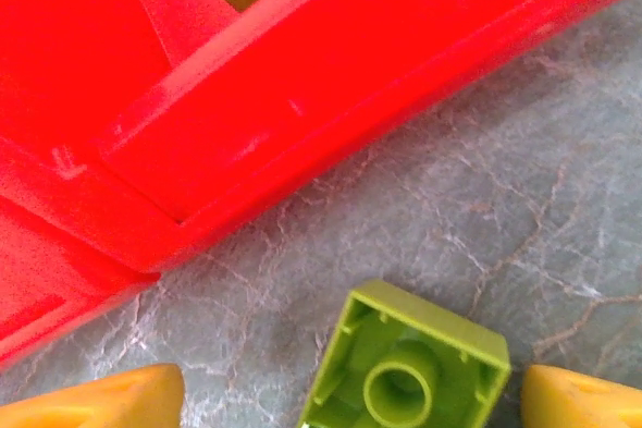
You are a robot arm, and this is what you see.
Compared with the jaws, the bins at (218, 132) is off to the left.
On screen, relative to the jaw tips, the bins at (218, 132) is higher.
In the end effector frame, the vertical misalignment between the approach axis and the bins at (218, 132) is 56 mm up.
